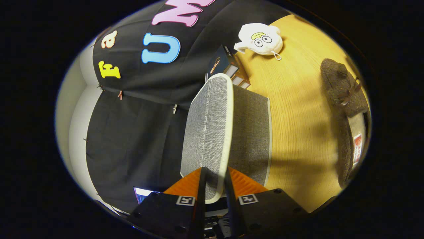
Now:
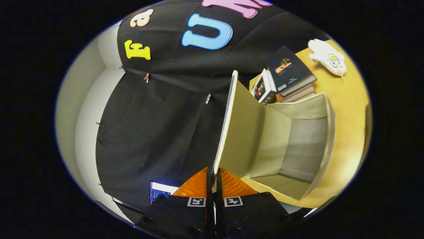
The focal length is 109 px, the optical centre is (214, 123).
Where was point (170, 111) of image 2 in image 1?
[142, 123]
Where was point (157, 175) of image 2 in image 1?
[139, 182]
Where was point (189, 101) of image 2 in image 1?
[158, 112]
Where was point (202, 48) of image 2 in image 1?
[159, 63]
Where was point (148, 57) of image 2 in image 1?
[118, 76]
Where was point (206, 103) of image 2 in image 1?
[173, 113]
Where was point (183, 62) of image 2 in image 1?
[147, 78]
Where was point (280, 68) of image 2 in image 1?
[213, 68]
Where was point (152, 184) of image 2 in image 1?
[136, 189]
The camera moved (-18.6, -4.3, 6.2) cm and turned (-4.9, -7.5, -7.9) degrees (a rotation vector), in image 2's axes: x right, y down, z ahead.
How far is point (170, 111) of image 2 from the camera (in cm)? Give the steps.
Same point in image 1: (142, 123)
Lens distortion: too large to triangulate
Depth ~ 96.5 cm
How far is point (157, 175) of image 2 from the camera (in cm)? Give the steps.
Same point in image 1: (139, 182)
Lens distortion: too large to triangulate
Depth ~ 85.3 cm
